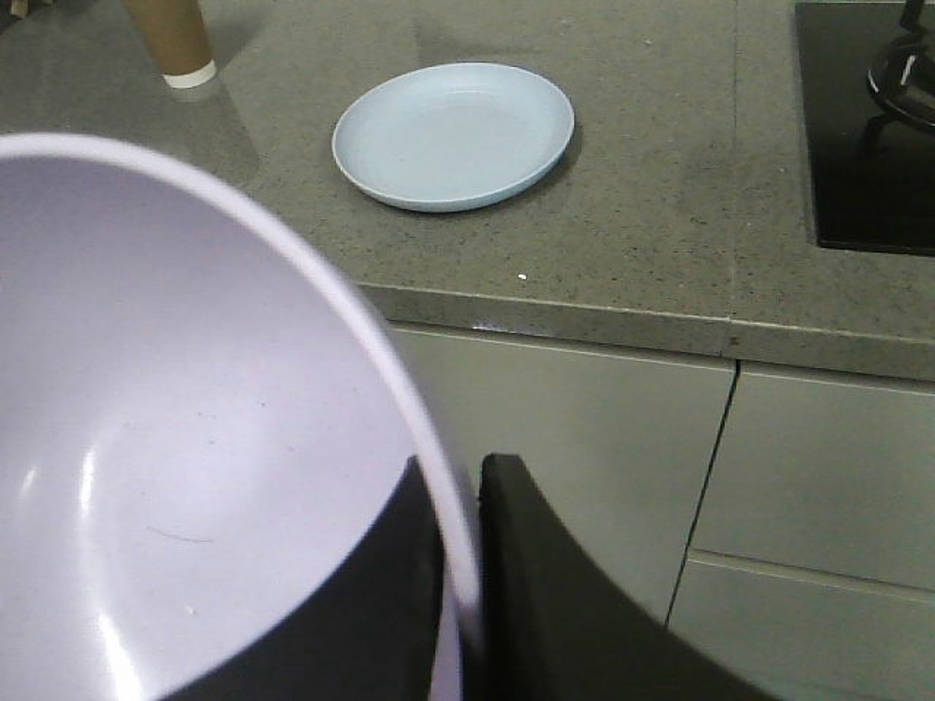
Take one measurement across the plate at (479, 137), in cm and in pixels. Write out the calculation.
Physical span ≈ 21.8 cm
Edge pixels: (333, 137), (569, 137)
Span in the image = 569 − 333 = 236 px
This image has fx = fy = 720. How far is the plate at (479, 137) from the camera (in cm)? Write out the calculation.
Depth = focal length × physical span / span in the image = 720 × 21.8 / 236 = 66.5 cm
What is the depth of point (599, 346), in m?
0.584
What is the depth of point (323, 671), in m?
0.061
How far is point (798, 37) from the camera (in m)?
0.764
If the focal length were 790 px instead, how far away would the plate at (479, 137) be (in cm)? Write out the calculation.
Depth = focal length × physical span / span in the image = 790 × 21.8 / 236 = 73.0 cm
